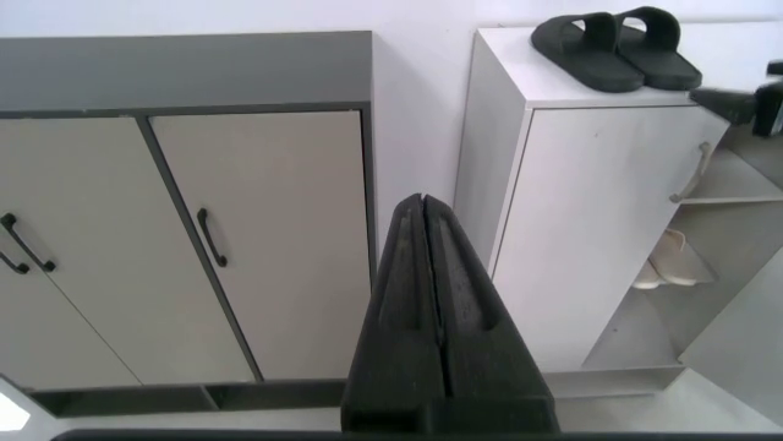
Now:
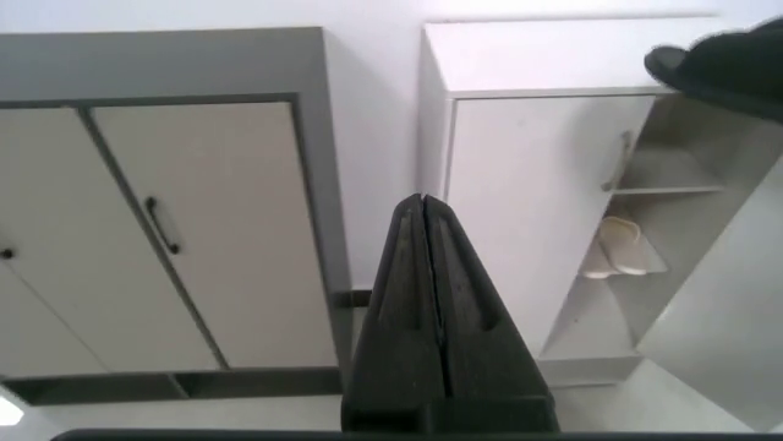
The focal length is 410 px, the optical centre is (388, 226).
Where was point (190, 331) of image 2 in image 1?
[228, 343]
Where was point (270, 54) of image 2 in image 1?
[328, 59]
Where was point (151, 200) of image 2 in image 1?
[203, 211]
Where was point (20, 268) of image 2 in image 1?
[58, 280]
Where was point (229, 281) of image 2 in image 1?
[275, 293]
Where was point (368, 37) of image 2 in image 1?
[418, 41]
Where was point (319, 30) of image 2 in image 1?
[369, 34]
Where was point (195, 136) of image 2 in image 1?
[257, 146]
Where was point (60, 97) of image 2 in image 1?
[120, 105]
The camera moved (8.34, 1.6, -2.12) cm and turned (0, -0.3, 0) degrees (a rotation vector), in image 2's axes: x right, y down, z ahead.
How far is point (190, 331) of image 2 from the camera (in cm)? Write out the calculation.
Same point in image 1: (228, 343)
Lens distortion: small
With the camera's turn undone = (228, 343) rotated by (0, 0.3, 0) degrees = (230, 343)
Disparity in x = 230 - 190 = 40 px
Pixels from centre = 230 - 388 = -158 px
Depth = (focal length · move right - pixels from centre · move ahead) / disparity = (410 · 8.34 - (-158) · (-2.12)) / 40 = (3419.4 - 334.96) / 40 = 3084.44 / 40 = 77.1 cm
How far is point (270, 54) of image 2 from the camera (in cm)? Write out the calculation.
Same point in image 1: (328, 59)
Lens distortion: small
With the camera's turn undone = (328, 59) rotated by (0, 0.3, 0) degrees = (330, 59)
Disparity in x = 330 - 270 = 60 px
Pixels from centre = 330 - 388 = -58 px
Depth = (focal length · move right - pixels from centre · move ahead) / disparity = (410 · 8.34 - (-58) · (-2.12)) / 60 = (3419.4 - 122.96) / 60 = 3296.44 / 60 = 54.9 cm
